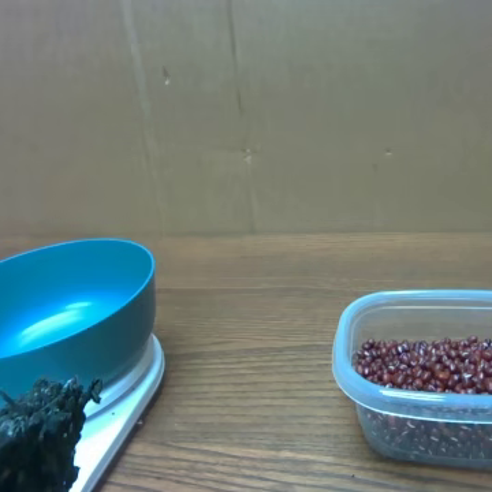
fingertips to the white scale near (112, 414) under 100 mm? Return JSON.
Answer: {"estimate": false}
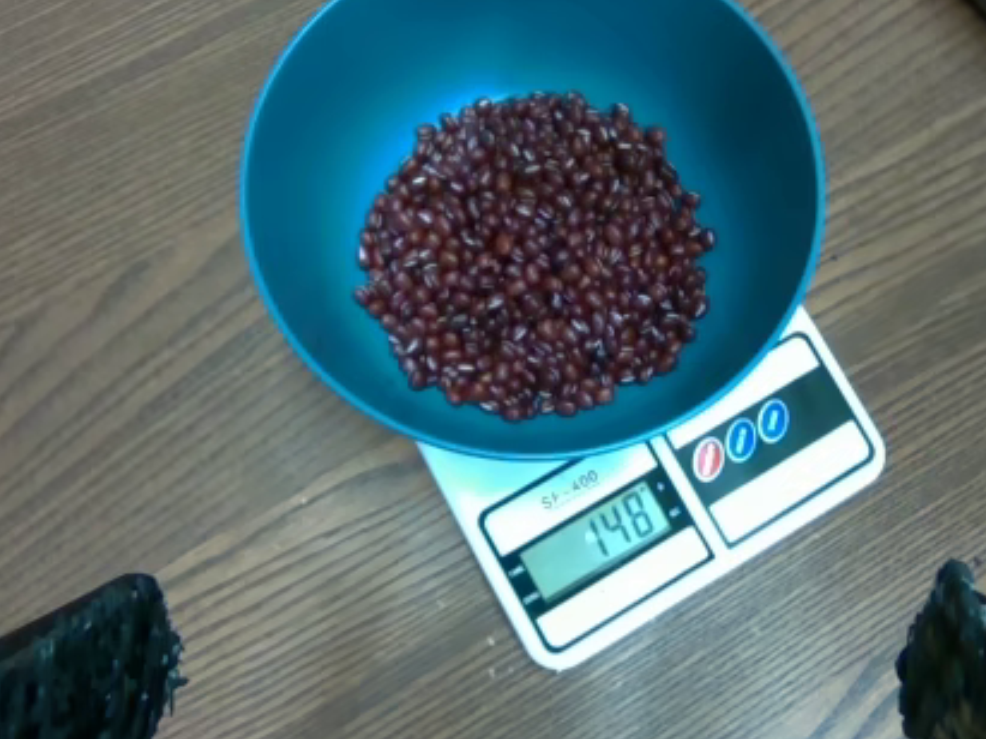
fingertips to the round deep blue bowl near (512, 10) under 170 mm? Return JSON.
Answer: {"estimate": false}
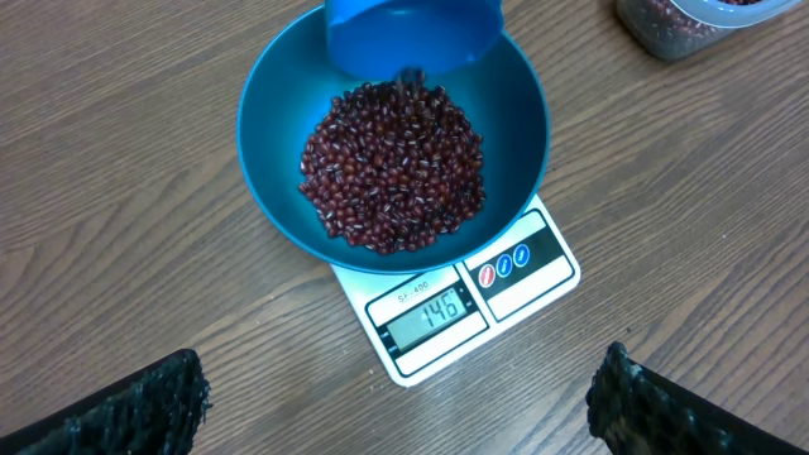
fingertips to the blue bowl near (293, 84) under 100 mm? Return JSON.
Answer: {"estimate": false}
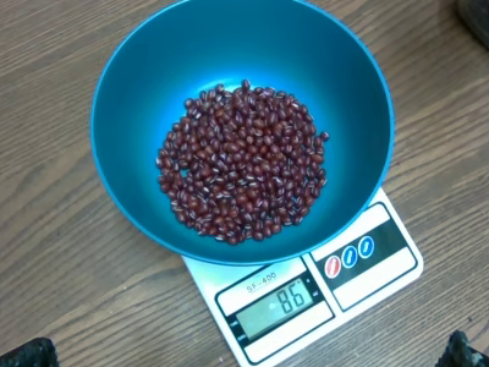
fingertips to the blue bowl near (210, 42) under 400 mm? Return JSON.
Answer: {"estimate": true}
